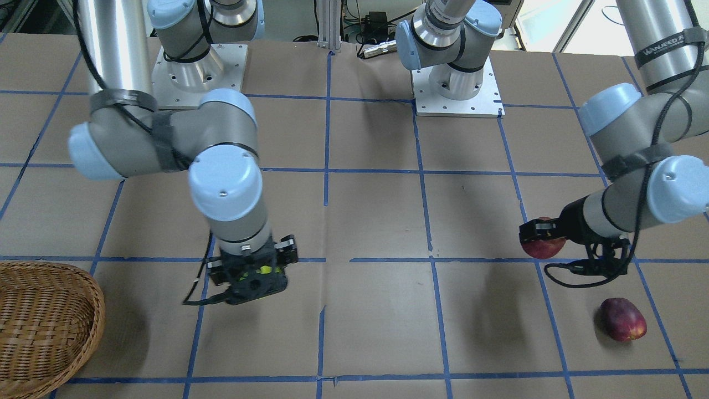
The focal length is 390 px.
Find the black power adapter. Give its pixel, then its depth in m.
(375, 23), 2.219 m
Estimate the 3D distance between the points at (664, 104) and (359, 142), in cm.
65.4
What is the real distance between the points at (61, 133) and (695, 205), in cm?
128.6
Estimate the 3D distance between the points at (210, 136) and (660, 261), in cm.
100.6
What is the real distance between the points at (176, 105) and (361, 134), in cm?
50.8
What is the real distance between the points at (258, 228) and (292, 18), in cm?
214.2
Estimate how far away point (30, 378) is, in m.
0.69
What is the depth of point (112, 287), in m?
0.80
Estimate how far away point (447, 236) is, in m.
0.90
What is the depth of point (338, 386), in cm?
72.6
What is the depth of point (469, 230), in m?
0.91
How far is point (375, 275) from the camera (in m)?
0.84
